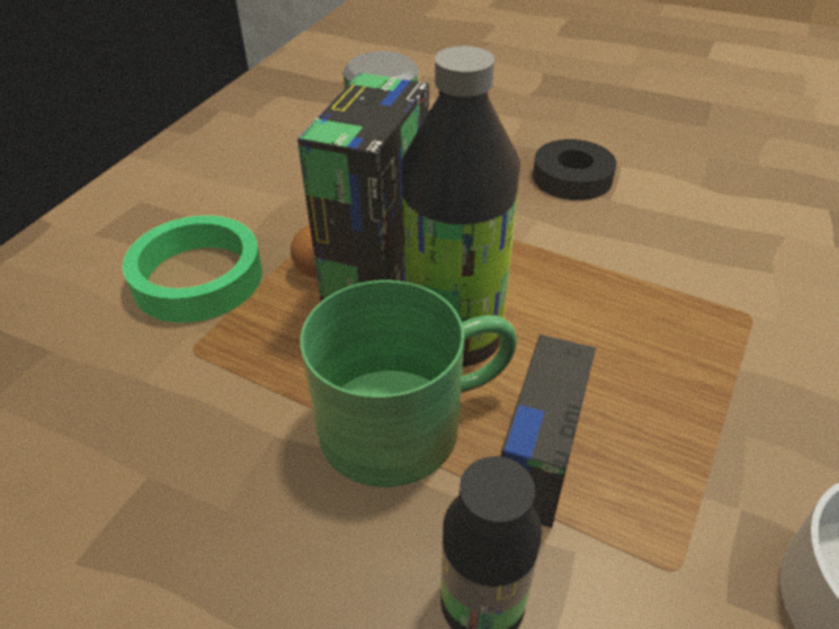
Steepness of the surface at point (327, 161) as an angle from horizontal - 90 deg
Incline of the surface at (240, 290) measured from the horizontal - 90 deg
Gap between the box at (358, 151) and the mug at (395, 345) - 1.2 inches
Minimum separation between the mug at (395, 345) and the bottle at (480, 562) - 2.2 inches
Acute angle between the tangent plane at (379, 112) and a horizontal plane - 0 deg
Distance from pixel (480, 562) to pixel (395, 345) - 7.0 inches
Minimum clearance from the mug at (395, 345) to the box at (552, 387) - 0.5 inches
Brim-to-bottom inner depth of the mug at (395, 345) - 3.0 inches
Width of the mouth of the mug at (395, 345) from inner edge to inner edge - 3.3 inches
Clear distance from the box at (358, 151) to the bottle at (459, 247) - 0.3 inches
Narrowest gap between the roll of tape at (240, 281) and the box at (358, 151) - 2.5 inches
